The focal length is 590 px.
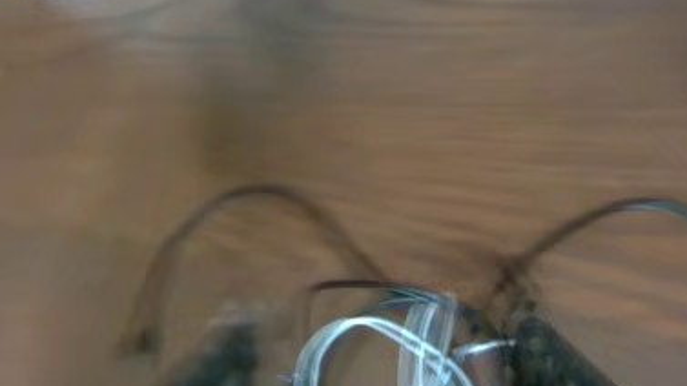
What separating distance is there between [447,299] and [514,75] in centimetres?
15.8

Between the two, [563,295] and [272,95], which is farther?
[272,95]

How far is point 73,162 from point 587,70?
1.844 feet

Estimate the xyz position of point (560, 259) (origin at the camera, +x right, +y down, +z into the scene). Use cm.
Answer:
(12.6, 3.8, 33.9)

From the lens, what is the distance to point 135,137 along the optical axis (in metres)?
0.631

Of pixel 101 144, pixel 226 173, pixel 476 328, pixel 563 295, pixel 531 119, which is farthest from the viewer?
pixel 101 144

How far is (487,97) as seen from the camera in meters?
0.404

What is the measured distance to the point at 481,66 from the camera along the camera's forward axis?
16.35 inches

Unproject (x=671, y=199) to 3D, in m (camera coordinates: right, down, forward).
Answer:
(0.180, 0.003, 0.316)

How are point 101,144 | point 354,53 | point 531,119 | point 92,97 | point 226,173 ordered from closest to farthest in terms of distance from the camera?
1. point 531,119
2. point 354,53
3. point 226,173
4. point 101,144
5. point 92,97

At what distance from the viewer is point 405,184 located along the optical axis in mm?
418

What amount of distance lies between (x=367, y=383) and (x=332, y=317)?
53 mm

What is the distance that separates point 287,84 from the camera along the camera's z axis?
525mm

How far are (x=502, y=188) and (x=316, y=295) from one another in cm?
15.3

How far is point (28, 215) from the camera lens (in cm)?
70.1

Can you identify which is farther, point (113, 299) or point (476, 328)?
point (113, 299)

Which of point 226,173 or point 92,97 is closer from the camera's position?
point 226,173

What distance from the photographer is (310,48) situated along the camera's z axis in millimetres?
525

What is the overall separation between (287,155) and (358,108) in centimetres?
7.3

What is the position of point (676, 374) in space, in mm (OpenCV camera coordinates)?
(166, 90, 288)

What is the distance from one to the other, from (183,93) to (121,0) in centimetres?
24.0

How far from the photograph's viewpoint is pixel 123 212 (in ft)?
1.961

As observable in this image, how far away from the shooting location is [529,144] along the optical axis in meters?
0.375
